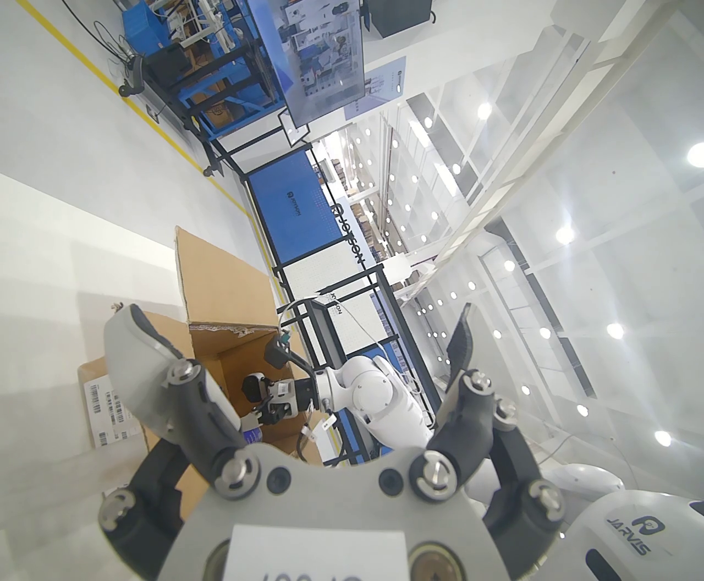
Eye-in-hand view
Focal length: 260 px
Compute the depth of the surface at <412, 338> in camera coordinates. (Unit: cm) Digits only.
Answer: 109.7
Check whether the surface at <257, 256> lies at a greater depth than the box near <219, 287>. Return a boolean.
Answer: True
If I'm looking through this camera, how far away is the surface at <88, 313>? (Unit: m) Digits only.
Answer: 0.341
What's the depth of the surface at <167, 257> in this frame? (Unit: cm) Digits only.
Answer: 56.2
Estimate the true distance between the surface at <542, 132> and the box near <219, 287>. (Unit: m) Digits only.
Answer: 5.560
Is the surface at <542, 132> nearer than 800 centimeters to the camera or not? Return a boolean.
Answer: True
